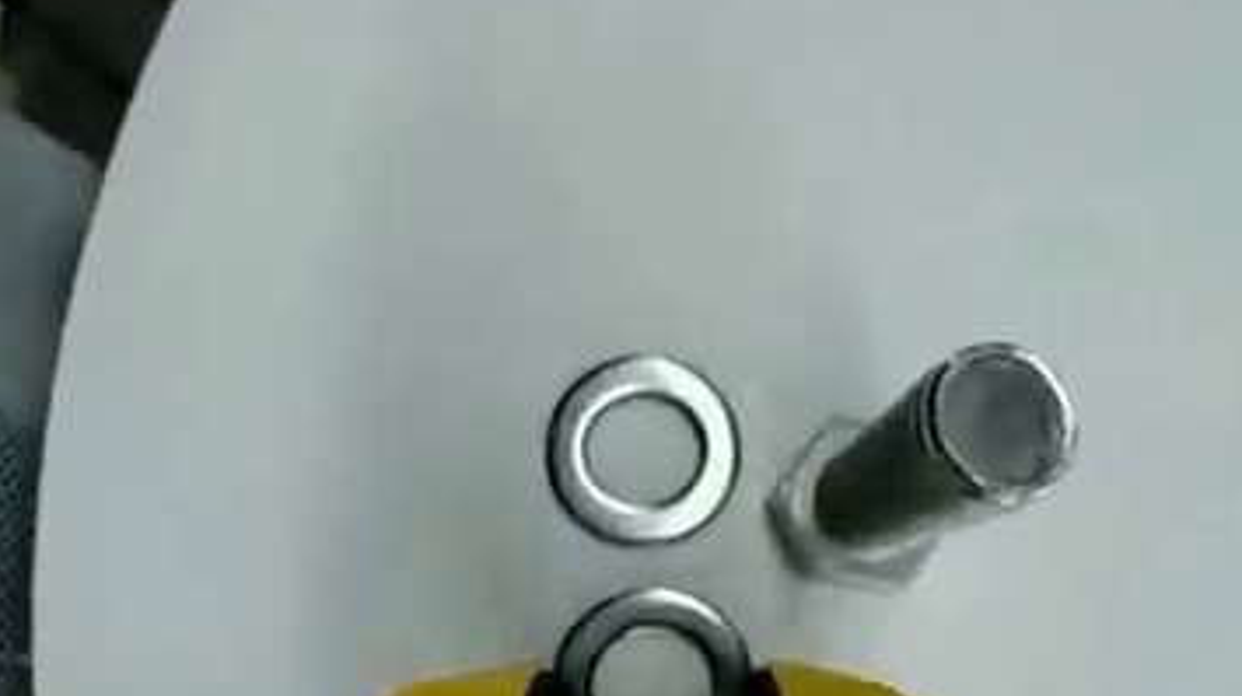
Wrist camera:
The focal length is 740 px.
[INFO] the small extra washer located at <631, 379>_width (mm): 35
